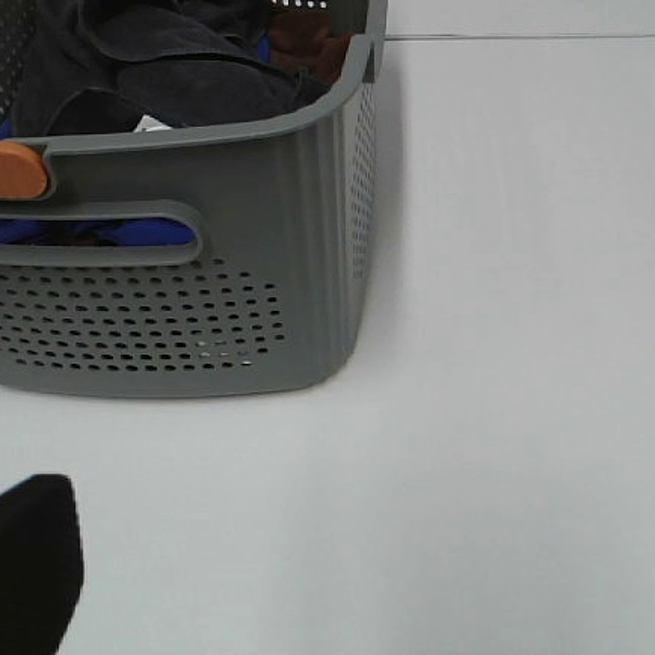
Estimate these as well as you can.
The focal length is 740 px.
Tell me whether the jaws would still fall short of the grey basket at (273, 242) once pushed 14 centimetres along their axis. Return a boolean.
true
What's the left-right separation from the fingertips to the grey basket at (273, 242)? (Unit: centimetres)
4 centimetres left
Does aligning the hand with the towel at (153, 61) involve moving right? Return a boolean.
false
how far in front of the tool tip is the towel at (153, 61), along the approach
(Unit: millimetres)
416 millimetres
